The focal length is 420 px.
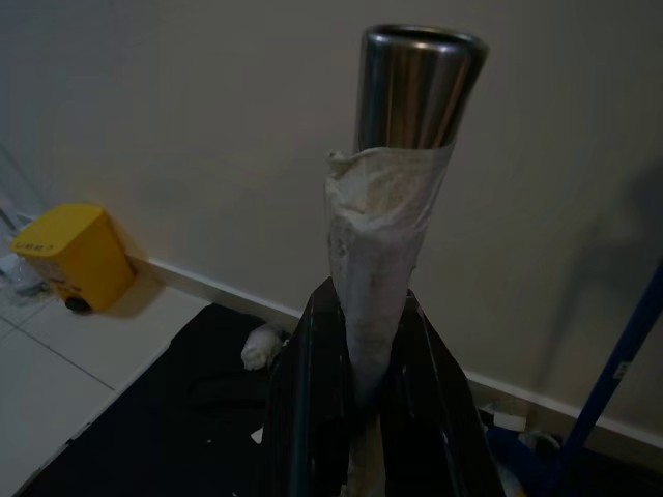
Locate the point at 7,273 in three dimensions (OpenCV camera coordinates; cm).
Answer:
(-91.2, 6.0, 114.8)

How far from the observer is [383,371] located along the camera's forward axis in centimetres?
6.9

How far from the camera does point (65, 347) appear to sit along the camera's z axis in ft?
3.240

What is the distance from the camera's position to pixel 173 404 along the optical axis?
84.8 cm

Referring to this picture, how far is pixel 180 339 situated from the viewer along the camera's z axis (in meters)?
0.967

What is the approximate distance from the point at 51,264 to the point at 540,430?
3.610 feet

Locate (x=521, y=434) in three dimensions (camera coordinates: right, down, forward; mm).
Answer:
(336, 321, 719)

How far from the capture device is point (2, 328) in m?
1.051

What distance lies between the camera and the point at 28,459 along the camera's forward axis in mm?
805

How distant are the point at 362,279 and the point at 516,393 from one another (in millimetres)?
759

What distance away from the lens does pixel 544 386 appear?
2.226ft

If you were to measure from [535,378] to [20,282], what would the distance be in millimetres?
1275

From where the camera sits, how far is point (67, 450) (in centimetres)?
80.7

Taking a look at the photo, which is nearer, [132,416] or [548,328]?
[548,328]

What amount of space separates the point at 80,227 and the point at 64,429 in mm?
461

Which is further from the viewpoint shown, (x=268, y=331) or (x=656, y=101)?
(x=268, y=331)

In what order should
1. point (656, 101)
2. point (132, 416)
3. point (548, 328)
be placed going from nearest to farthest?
point (656, 101) → point (548, 328) → point (132, 416)

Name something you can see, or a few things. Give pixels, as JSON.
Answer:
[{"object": "broom handle", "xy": [378, 259]}]
